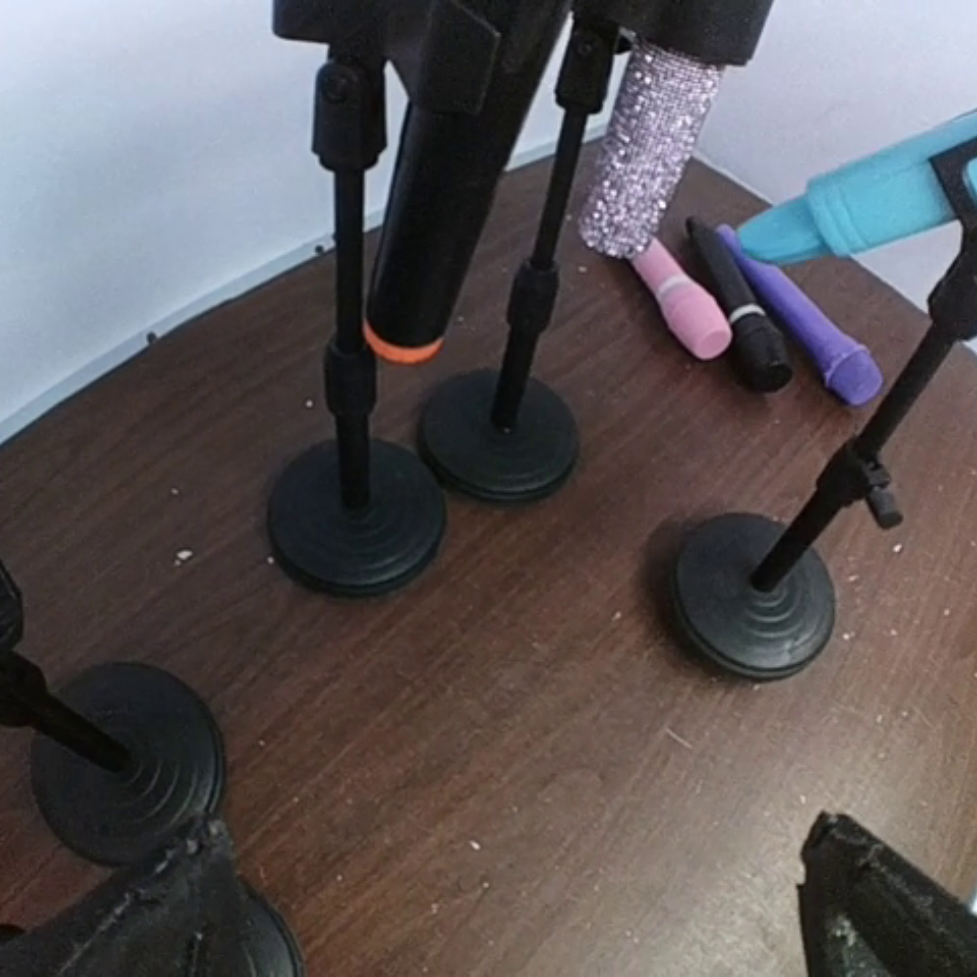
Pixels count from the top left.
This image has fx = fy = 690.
the black stand at (756,591) sideways correction = 145 millimeters to the right.
Wrist camera up/down from the gripper's centerline toward the light blue microphone at (884,188) = Up.
the light blue microphone at (884,188) L/R of the jaws = Right.
